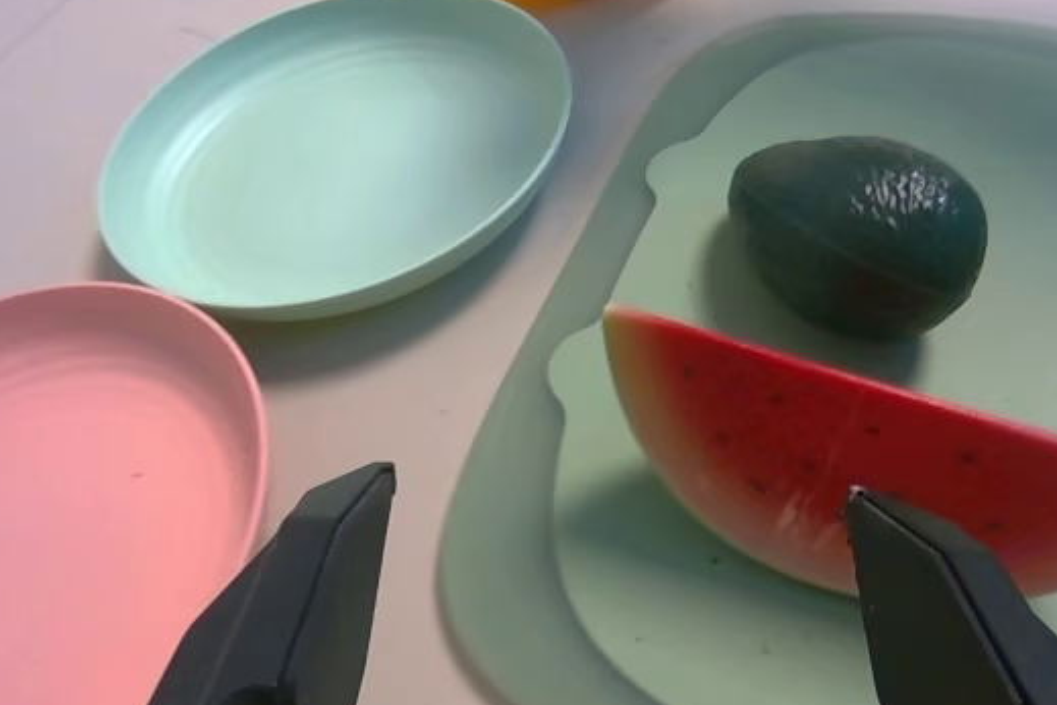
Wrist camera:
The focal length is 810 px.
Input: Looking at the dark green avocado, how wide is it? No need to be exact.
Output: Roughly 3 inches
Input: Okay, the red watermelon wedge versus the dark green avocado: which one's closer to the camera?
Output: The red watermelon wedge
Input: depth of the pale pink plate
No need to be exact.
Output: Roughly 11 inches
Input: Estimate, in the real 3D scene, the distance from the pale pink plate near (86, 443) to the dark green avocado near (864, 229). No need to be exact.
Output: Roughly 10 inches
